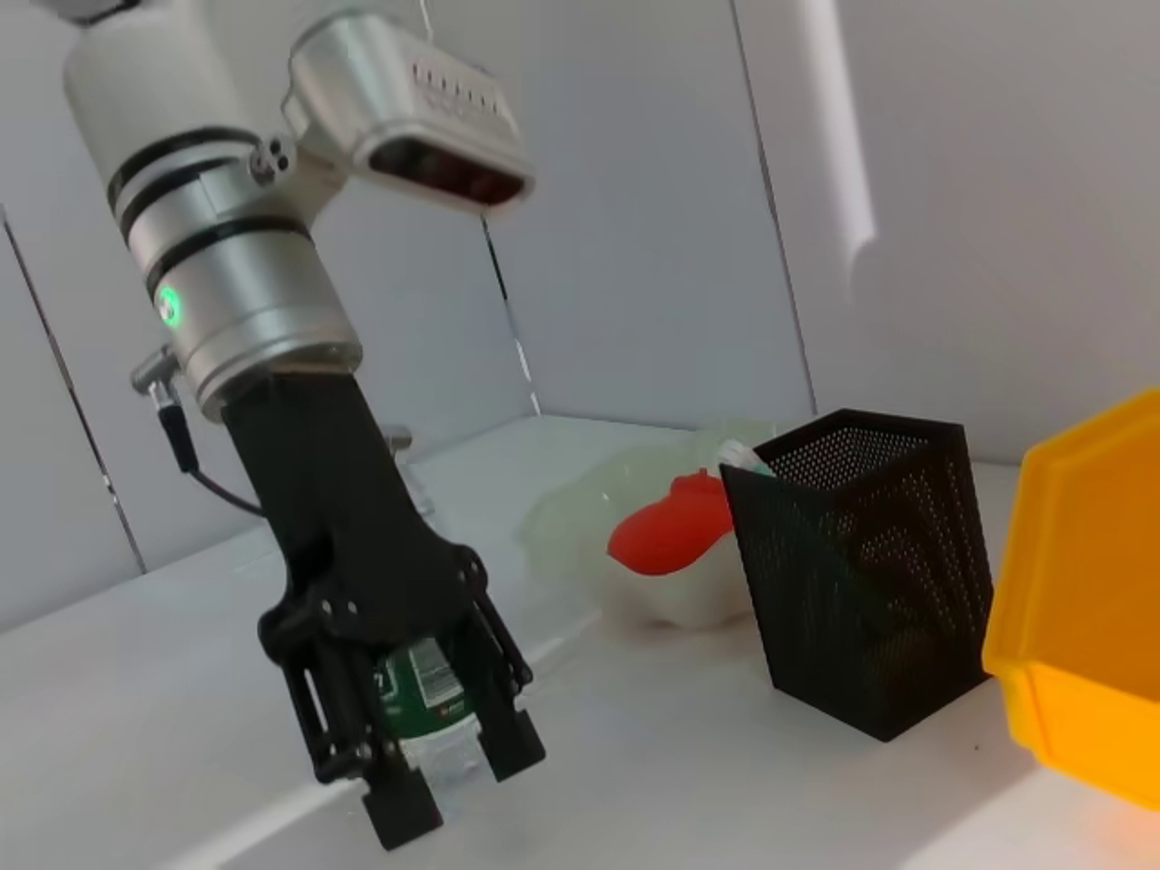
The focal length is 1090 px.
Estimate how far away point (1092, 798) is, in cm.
37.7
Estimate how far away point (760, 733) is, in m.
0.464
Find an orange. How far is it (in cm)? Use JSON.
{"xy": [675, 526], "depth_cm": 56.5}
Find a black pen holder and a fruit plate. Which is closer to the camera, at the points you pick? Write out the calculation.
Black pen holder: at (874, 568), depth: about 42.1 cm
Fruit plate: at (589, 515), depth: about 66.5 cm
Comparison: 42.1 < 66.5
Closer to the camera: black pen holder
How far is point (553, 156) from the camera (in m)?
0.949
